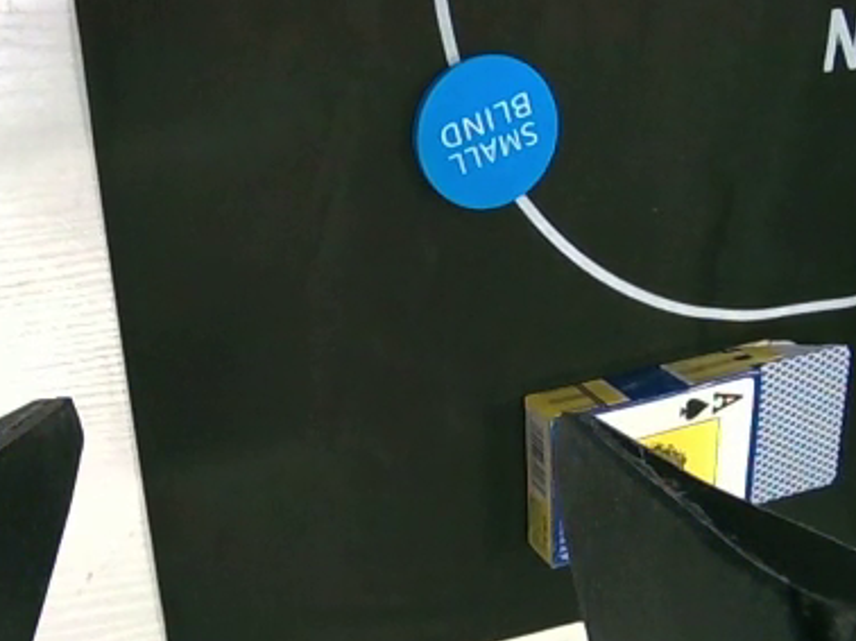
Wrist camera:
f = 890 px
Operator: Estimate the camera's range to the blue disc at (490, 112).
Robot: 29.1 centimetres
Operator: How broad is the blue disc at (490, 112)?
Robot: 5.0 centimetres
